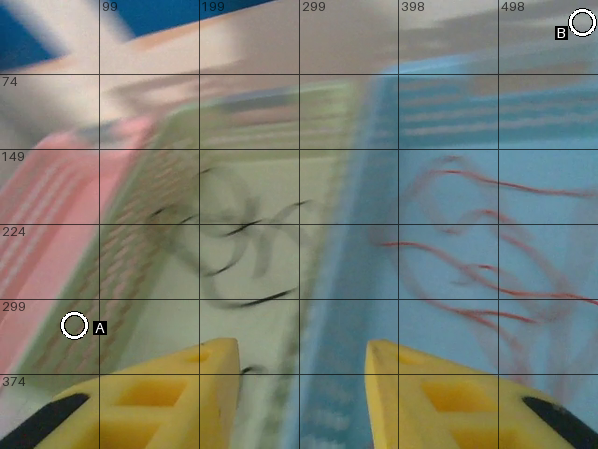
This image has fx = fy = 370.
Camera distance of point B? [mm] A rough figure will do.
Maybe 271 millimetres.
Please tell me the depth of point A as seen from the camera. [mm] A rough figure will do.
It's roughly 295 millimetres from the lens.
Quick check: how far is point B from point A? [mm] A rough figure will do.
Straight line: 456 millimetres.
